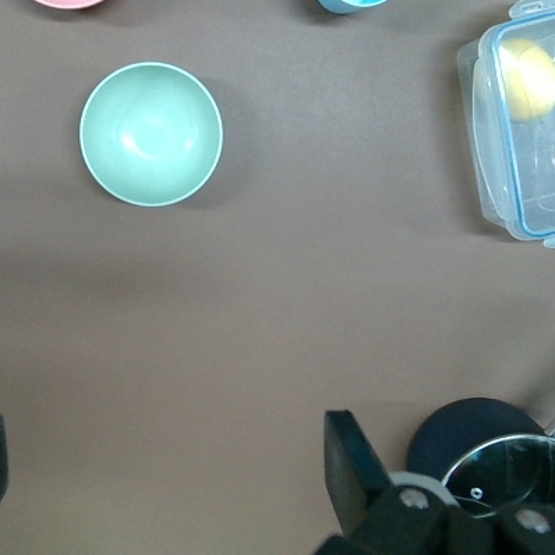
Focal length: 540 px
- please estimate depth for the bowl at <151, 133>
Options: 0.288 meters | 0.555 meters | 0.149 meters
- 0.555 meters
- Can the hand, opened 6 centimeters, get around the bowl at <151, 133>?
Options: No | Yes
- No
